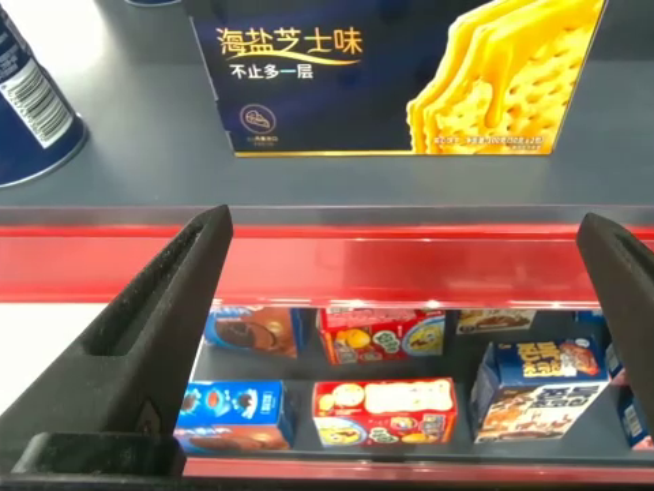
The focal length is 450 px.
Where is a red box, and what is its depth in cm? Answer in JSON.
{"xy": [367, 411], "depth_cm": 45.5}
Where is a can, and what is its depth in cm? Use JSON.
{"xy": [10, 130], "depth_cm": 20.1}
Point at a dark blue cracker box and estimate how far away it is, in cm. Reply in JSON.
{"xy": [237, 413], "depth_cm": 45.7}
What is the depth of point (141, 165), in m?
0.221
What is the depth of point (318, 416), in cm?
45.4
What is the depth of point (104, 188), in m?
0.212
